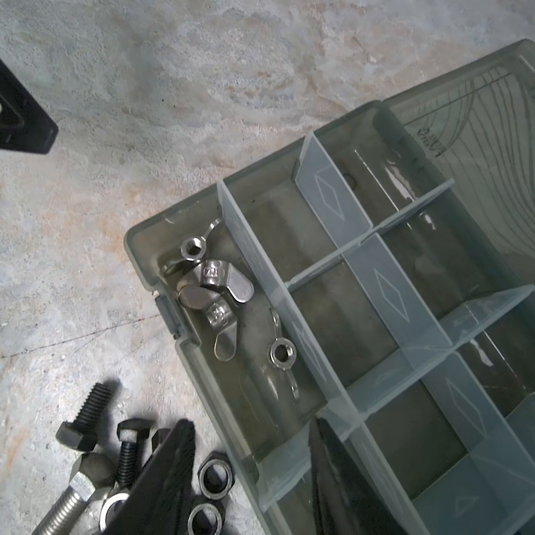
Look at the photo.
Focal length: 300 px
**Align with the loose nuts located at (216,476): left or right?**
left

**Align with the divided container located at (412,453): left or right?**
right

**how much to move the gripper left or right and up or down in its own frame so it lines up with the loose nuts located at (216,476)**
1.9cm left, 11.1cm down

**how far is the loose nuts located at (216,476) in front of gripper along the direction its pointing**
5.2cm

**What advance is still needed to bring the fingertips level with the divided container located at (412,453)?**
6.0cm

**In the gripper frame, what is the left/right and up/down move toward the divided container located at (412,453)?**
10.8cm right, 10.4cm down

